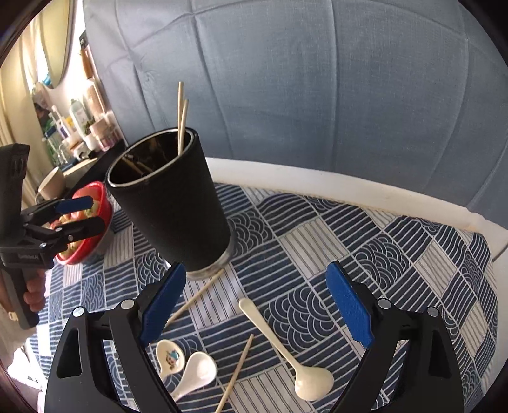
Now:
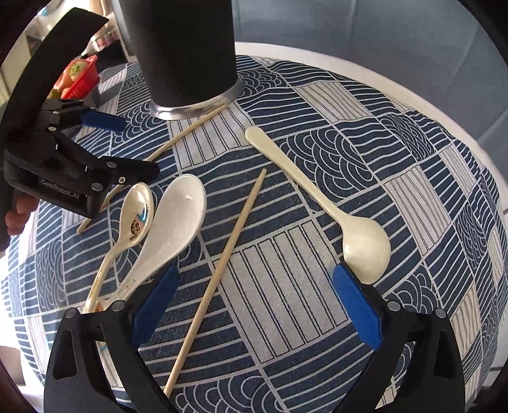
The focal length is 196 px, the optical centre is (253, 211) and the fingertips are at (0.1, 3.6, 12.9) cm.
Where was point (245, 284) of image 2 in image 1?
[243, 400]
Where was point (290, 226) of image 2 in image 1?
[268, 369]
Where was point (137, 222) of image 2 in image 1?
[169, 357]
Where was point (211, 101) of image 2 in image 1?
[211, 266]
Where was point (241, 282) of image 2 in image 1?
[241, 399]
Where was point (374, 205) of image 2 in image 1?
[328, 350]
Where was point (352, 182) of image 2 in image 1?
[314, 336]
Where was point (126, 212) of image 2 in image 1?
[160, 350]
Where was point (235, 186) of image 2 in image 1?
[234, 345]
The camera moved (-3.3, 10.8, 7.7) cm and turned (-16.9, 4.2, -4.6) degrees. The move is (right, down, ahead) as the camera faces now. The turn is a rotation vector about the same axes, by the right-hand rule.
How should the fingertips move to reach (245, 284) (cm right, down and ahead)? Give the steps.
Match in image 1: (243, 400)
Lens distortion: too large to triangulate
Depth by eye: about 11.2 cm
Right of the camera: about -0.5 cm
Down from the camera: about 4.4 cm
From the fingertips = (right, down, depth) - fingertips = (-0.5, 4.4, 11.2) - (0.1, 3.6, 12.9) = (-0.6, 0.8, -1.7) cm
Between the fingers? yes
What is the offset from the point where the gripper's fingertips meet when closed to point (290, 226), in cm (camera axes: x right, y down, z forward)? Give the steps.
Match in image 1: (268, 369)
Lens distortion: too large to triangulate
Depth by eye: about 12.7 cm
Right of the camera = (x - centre x) * depth / focal length = (290 - 253) * 12.7 / 196 = 2.4 cm
Down from the camera = (y - centre y) * depth / focal length = (226 - 211) * 12.7 / 196 = 1.0 cm
From the fingertips = (right, down, depth) - fingertips = (2.4, 1.0, 12.7) - (0.1, 3.6, 12.9) = (2.3, -2.6, -0.2) cm
Between the fingers? no
